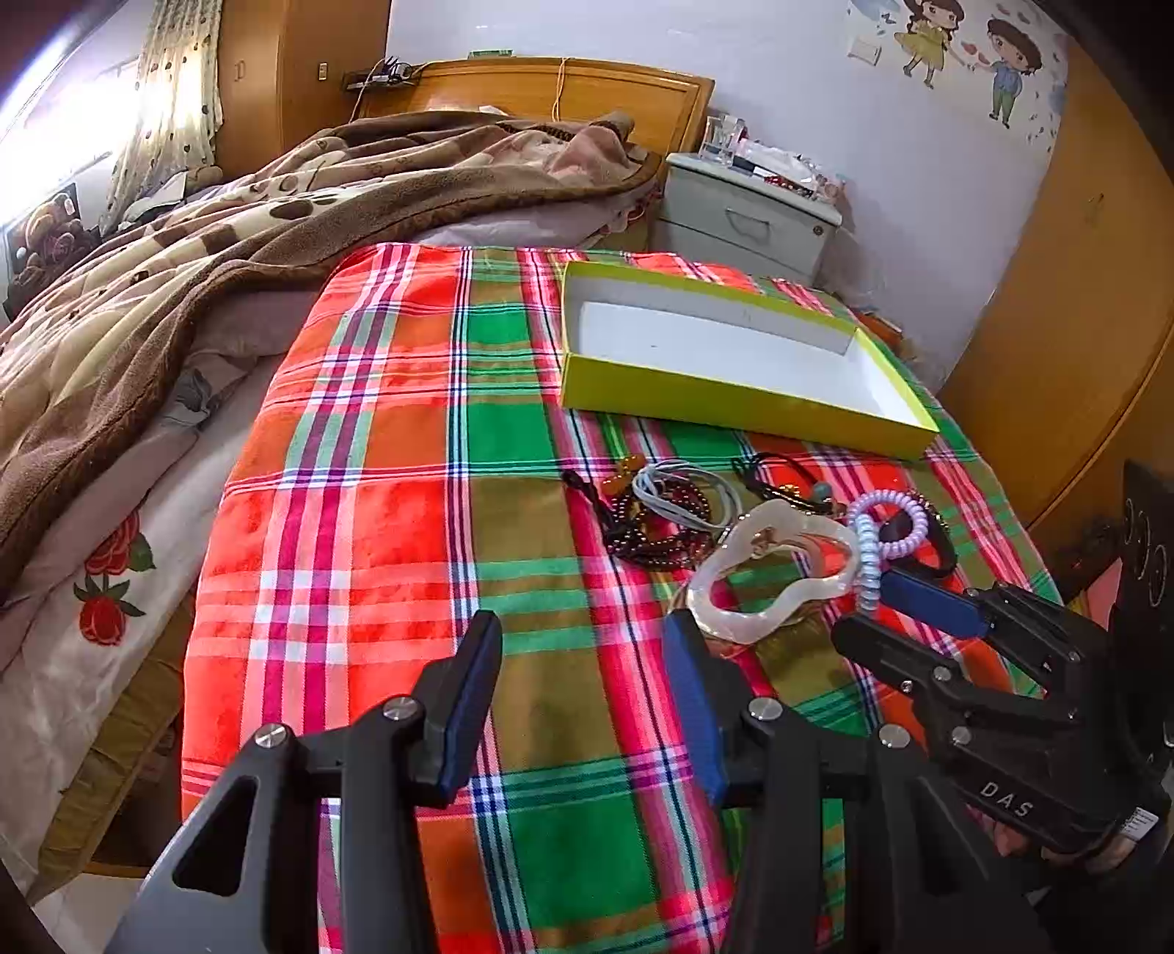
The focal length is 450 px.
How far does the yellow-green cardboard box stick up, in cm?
3.4
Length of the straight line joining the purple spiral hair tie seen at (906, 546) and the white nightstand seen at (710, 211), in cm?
91.5
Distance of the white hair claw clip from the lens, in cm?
16.8
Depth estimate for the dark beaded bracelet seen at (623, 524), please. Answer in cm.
19.4
